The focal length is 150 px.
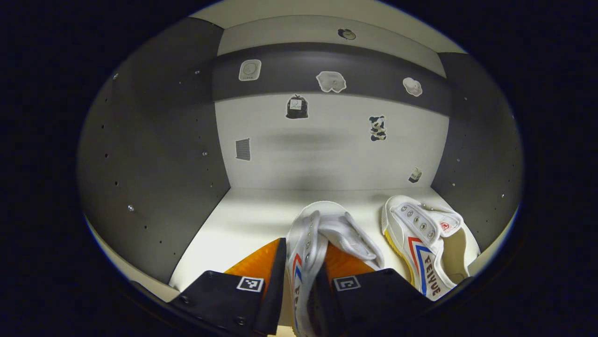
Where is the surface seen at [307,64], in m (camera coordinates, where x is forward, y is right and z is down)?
(0.176, 0.014, -0.188)

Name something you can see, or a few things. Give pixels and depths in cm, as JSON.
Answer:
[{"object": "cabinet shelf", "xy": [233, 224], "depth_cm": 21.5}]

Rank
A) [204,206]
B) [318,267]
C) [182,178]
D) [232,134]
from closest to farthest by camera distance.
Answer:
[318,267] → [182,178] → [204,206] → [232,134]

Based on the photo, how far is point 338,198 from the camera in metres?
0.284

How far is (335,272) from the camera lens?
74mm

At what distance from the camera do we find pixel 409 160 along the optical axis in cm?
25.4

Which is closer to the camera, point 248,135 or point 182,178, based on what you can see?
point 182,178

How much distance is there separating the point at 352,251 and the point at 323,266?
1.17 inches

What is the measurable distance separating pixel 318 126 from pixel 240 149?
150mm

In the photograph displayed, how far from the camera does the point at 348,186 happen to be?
0.300 meters

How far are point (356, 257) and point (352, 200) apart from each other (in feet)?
0.638

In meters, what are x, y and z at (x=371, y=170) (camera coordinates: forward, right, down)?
(0.274, 0.147, -0.001)

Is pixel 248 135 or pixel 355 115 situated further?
pixel 248 135

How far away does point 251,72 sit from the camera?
186 mm

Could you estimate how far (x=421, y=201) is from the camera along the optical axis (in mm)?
245

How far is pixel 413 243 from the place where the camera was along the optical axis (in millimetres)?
111

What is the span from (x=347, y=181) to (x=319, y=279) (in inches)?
9.62

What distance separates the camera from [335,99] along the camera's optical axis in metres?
0.207
